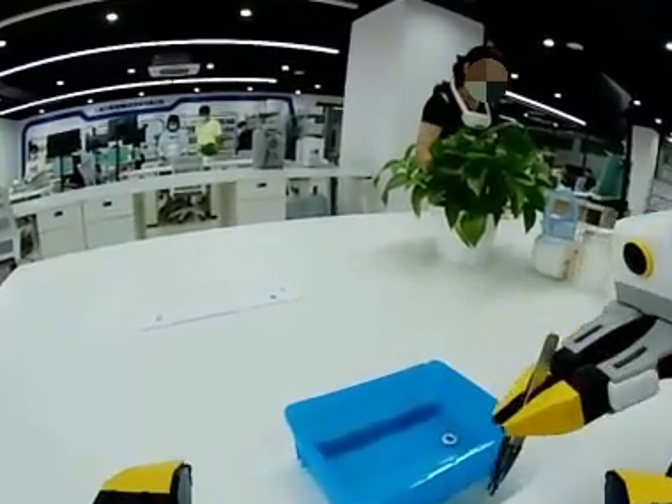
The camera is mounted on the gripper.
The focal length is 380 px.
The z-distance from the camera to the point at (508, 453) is nineteen centimetres.
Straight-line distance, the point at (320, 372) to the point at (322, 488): eighteen centimetres.
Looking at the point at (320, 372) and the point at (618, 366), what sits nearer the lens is the point at (618, 366).
